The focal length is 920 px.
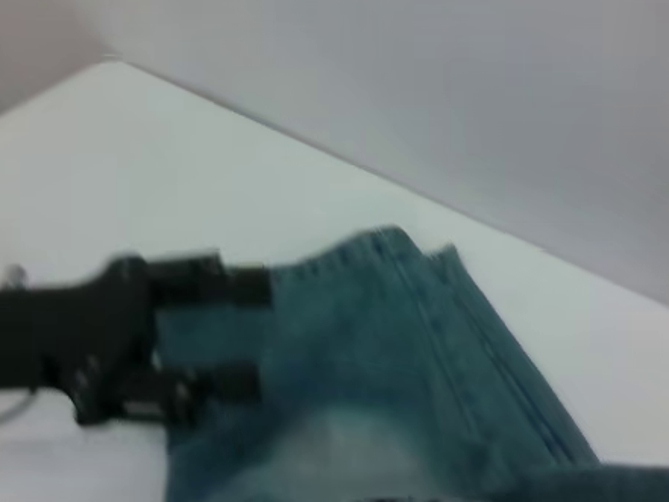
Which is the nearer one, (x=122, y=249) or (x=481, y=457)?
(x=481, y=457)

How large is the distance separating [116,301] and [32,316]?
0.132ft

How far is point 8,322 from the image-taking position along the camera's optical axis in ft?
1.454

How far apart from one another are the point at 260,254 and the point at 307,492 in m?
0.218

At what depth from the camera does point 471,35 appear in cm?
52.1

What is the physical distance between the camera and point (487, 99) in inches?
21.45

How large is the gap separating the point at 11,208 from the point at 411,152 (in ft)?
1.177

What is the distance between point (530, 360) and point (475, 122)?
0.149 metres

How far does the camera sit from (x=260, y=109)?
77.5 cm

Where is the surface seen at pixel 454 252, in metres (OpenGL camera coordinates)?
(0.080, -0.001, -0.614)

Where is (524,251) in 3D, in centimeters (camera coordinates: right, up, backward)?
(12.4, 0.0, -60.3)

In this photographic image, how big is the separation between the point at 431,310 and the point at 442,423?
88mm

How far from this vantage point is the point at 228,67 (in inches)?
30.29

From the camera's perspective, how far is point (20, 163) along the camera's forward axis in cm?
83.7

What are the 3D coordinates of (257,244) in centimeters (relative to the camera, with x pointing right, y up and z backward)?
(-5.7, 0.4, -67.0)

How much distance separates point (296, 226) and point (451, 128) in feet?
0.485

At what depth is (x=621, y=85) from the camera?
1.510ft

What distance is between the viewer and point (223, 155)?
0.770 metres

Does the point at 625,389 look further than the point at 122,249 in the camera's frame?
No

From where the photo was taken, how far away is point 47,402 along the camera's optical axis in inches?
23.29
